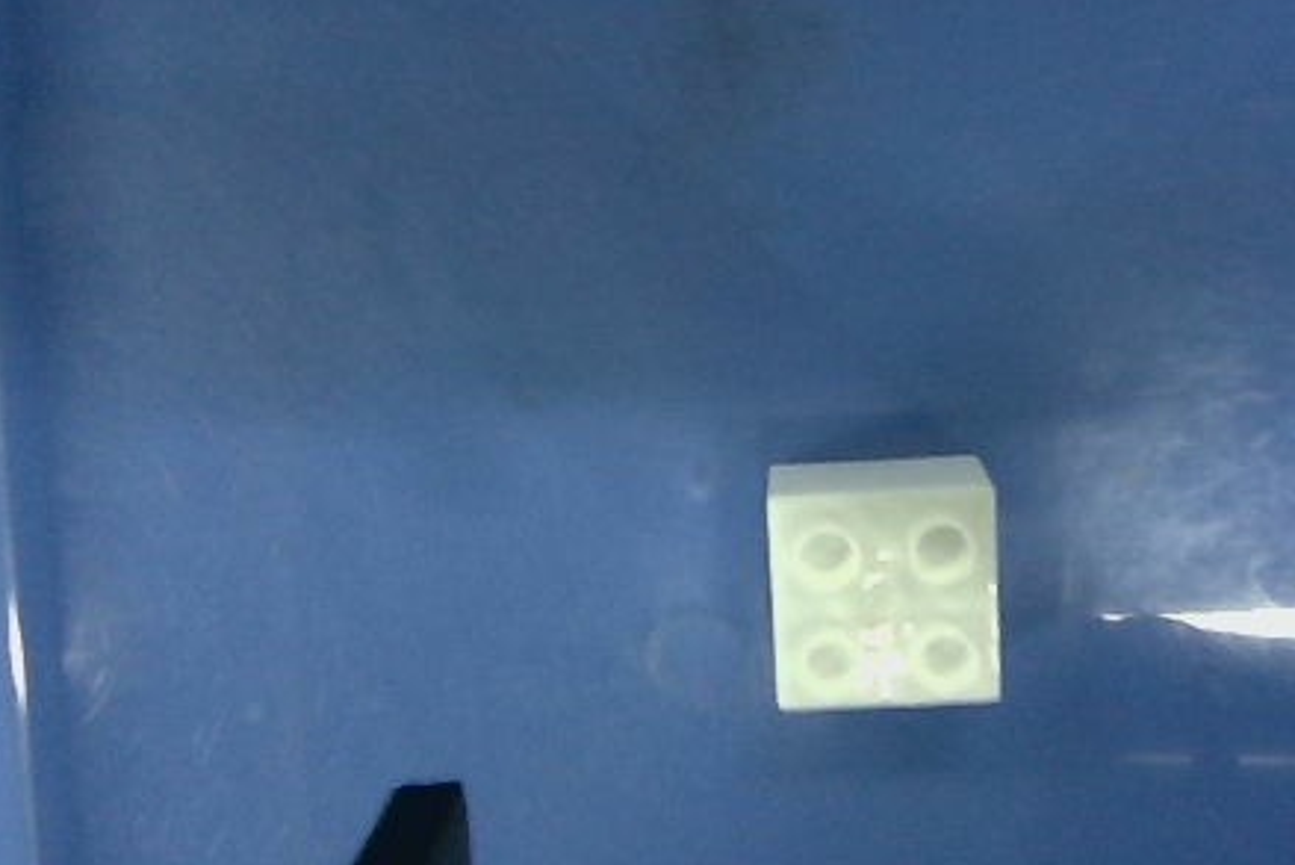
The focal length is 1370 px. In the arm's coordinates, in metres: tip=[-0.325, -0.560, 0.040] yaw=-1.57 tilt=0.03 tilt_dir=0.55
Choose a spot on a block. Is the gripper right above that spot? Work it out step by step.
Block: pixel (880, 550)
Where the gripper would land: (879, 688)
Error right in the image ≈ 0.000 m
Error up in the image ≈ 0.020 m
Image right, in the arm's axes = (cos(yaw), sin(yaw)) = (cos(-1.57), sin(-1.57)) = (0.001, -1.000)
Image up, in the arm's axes = (-sin(yaw), cos(yaw)) = (1.000, 0.001)
Move = error right × image right + error up × image up = 0.000 × (0.001, -1.000) + 0.020 × (1.000, 0.001) = (0.020, 0.000) m
New position = tip + move = (-0.325, -0.560) + (0.020, 0.000) = (-0.305, -0.560) m
Length of the move = √(0.020² + 0.000²) = 0.02000 m
Lined up (within 0.02 m)? 0.02000 ≥ 0.02, so no
